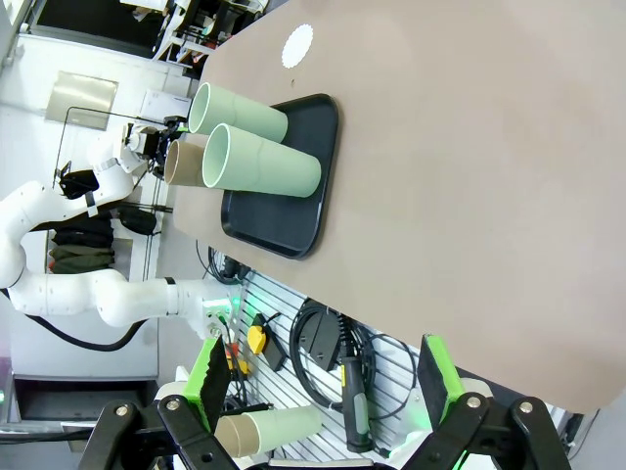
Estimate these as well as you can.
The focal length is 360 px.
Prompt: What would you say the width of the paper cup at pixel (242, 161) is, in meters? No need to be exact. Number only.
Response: 0.07

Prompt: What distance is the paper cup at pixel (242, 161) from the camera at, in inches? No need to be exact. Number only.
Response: 17

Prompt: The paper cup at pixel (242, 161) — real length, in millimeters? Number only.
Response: 172

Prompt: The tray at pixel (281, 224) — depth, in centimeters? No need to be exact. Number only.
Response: 60

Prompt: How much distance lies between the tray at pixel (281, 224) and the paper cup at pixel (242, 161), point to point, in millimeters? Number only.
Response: 185

